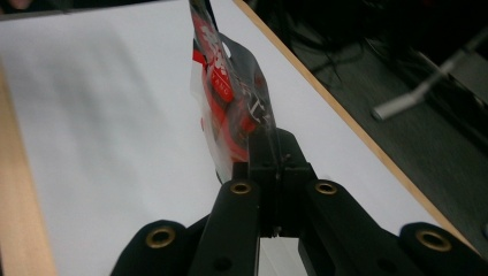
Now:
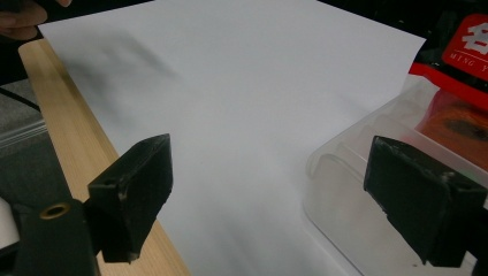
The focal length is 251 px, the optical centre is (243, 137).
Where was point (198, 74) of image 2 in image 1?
[127, 120]
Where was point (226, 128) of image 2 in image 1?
[130, 186]
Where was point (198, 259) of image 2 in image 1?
out of view
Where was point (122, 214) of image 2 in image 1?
on the gripper
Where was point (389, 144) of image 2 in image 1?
on the gripper
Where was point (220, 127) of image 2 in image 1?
[126, 183]
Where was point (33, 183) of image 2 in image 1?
out of view
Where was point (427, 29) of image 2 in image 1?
[407, 50]
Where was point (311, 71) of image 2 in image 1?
hidden
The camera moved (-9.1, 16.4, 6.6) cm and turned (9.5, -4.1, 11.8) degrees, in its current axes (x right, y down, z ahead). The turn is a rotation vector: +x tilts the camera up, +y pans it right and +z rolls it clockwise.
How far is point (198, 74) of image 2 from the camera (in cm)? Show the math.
Same point in image 1: (127, 120)
Lens distortion: small
With the camera's turn undone = (127, 120) rotated by (-9.5, 4.1, -11.8) degrees = (150, 183)
Parallax in y = 183 − 74 = 109 px
Pixels from centre = 183 − 137 = 46 px
Depth = (focal length × move down − pixels from centre × move ahead) / parallax = (251 × 16.4 − 46 × 6.6) / 109 = (4116.4 − 303.6) / 109 = 3812.8 / 109 = 35.0 cm
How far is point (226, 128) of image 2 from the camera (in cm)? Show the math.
Same point in image 1: (130, 186)
Lens distortion: small
With the camera's turn undone = (130, 186) rotated by (-9.5, 4.1, -11.8) degrees = (162, 250)
Parallax in y = 250 − 128 = 122 px
Pixels from centre = 250 − 137 = 113 px
Depth = (focal length × move down − pixels from centre × move ahead) / parallax = (251 × 16.4 − 113 × 6.6) / 122 = (4116.4 − 745.8) / 122 = 3370.6 / 122 = 27.6 cm
